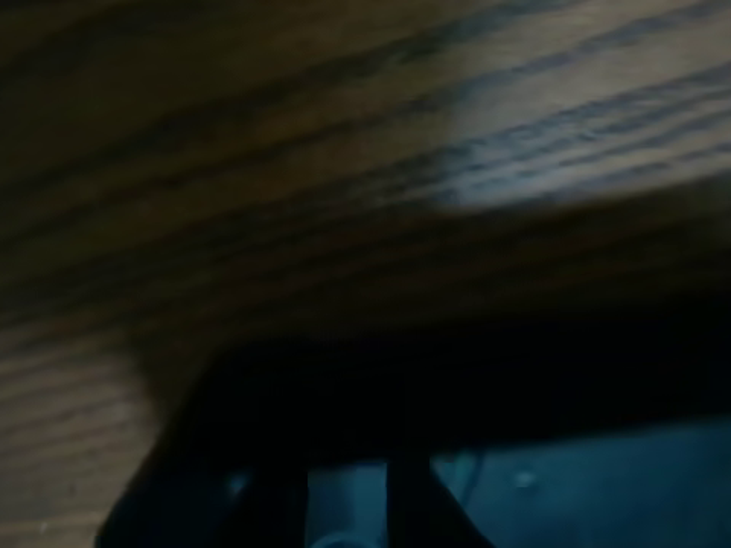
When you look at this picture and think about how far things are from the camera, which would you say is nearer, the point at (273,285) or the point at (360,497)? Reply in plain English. Between the point at (273,285) and the point at (360,497), the lens is nearest to the point at (273,285).
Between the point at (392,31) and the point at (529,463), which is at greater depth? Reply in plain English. Of the pair the point at (392,31) and the point at (529,463), the one farther out is the point at (529,463).
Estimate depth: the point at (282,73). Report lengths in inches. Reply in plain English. In this image, the depth of the point at (282,73) is roughly 3.5 in.
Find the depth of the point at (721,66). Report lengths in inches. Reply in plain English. Along the camera's viewing axis, the point at (721,66) is 3.8 in out.
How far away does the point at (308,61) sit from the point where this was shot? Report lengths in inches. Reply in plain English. The image puts the point at (308,61) at a depth of 3.5 in.
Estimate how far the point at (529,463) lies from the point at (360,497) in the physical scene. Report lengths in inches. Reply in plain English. The point at (360,497) and the point at (529,463) sit about 1.8 in from each other.
